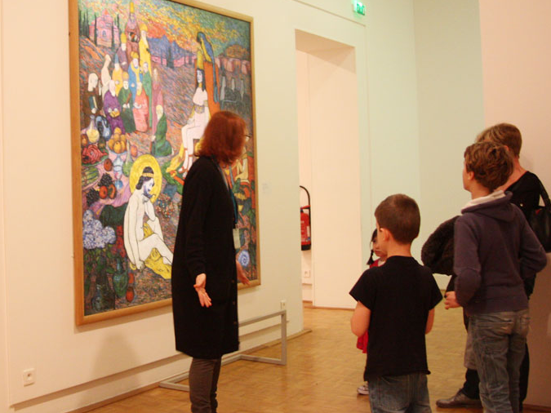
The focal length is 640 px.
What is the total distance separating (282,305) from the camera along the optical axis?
581cm

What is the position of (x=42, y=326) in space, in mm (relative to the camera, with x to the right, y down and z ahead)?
(-1355, 699, 3745)

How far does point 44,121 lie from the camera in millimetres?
3811

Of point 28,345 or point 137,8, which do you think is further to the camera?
point 137,8

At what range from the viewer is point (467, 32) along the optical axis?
859 cm

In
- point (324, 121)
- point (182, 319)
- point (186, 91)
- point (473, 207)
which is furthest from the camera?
point (324, 121)

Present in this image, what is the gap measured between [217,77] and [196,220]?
2316 mm

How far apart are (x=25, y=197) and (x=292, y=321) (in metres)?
3.00

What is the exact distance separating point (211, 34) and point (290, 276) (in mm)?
2273

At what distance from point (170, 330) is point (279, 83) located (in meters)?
2.53

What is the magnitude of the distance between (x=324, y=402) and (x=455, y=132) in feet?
18.6

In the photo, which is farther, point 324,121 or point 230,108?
point 324,121

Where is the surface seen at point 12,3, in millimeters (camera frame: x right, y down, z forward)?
(-1491, -1151, 3668)

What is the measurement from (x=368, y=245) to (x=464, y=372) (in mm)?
3012

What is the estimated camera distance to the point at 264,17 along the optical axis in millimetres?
5749

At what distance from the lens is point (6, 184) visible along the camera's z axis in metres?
3.60

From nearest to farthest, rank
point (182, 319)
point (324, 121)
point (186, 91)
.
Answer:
point (182, 319) → point (186, 91) → point (324, 121)

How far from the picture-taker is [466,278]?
252 centimetres

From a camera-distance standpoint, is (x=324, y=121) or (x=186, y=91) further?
(x=324, y=121)

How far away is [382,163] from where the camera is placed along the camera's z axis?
26.0 ft

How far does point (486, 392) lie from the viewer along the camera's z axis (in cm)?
268

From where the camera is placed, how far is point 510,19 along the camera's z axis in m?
3.75

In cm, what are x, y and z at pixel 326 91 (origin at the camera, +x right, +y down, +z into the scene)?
(60, -137, 766)
